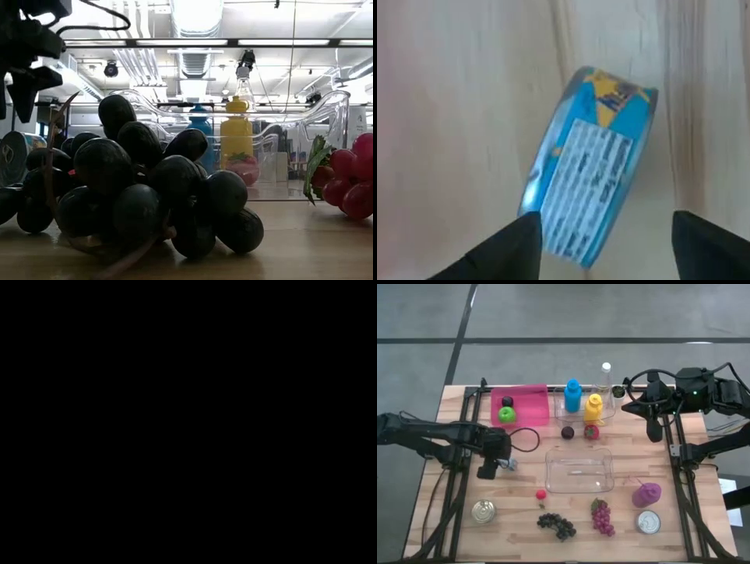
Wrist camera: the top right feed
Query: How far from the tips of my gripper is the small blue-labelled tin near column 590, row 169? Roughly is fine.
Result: 22 mm
